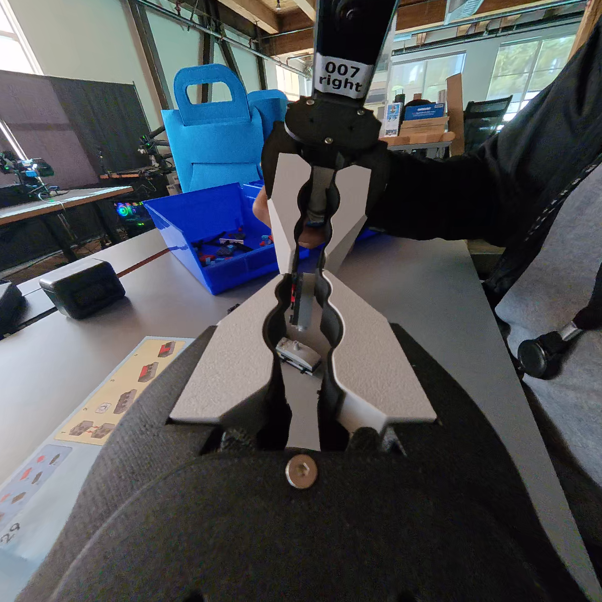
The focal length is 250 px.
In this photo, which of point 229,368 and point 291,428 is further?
point 291,428

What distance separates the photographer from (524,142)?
273 mm

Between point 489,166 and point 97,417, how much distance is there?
50.1 cm

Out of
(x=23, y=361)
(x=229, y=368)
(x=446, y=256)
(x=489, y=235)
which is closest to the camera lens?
(x=229, y=368)

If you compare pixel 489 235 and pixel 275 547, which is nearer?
pixel 275 547

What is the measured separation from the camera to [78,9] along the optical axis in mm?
3128

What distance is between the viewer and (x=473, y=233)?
34.3 centimetres

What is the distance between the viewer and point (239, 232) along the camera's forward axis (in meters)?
0.61

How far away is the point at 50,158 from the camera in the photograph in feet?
9.73

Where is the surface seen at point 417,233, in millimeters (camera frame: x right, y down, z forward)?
(157, -91, 342)

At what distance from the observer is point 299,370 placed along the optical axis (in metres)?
0.25

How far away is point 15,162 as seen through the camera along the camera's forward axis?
1.83 metres

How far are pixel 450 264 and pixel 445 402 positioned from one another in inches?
15.70

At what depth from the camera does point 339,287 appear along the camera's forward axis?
0.12 metres

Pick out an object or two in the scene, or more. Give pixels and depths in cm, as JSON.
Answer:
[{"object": "grey studded lego assembly", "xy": [298, 356], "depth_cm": 23.8}, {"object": "grey table", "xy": [423, 293], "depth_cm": 34.1}, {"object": "blue felt bag", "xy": [211, 130], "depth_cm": 60.7}, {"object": "black box", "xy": [83, 288], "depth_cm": 34.3}, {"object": "open instruction booklet", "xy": [107, 400], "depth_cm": 23.5}, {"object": "blue bin", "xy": [208, 215], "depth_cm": 58.1}]

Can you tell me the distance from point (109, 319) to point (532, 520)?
428mm

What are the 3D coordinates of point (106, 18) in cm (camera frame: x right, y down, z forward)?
(-262.1, -381.8, 340.8)

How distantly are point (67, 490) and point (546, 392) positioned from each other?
1.170ft
